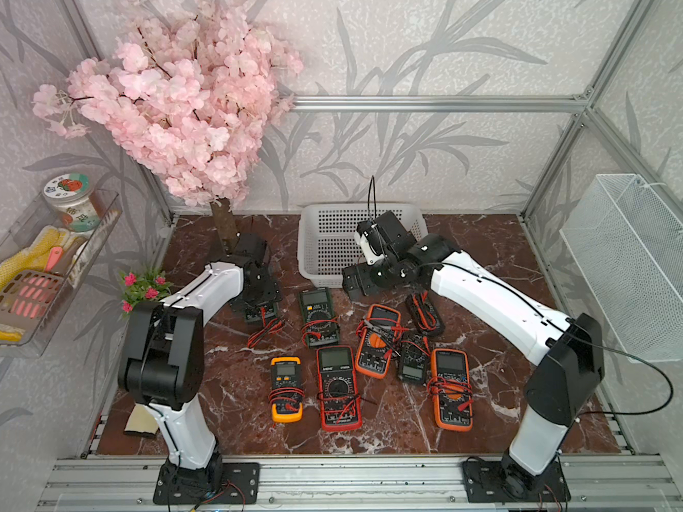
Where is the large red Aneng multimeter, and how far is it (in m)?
(340, 405), 0.808 m
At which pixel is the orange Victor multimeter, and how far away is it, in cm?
(381, 325), 91.6 cm
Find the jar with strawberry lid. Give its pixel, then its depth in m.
(71, 195), 0.704 m
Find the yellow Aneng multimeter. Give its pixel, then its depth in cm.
(285, 391), 82.7 cm
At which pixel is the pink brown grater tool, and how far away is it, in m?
(24, 302), 0.609 m
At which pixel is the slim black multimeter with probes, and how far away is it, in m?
(426, 315), 0.950 m
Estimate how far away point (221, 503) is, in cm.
72.1
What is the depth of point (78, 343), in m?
0.855
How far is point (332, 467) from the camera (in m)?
0.784
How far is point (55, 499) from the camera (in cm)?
73.9
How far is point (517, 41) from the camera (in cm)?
87.4
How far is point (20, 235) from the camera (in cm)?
69.1
